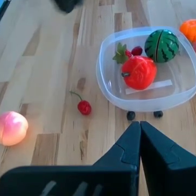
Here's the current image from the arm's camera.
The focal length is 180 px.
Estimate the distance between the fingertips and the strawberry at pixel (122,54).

26.4 centimetres

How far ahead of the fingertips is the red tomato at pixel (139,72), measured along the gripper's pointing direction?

20.2 centimetres

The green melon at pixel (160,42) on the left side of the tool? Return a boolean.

false

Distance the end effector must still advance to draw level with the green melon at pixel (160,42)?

23.9 centimetres

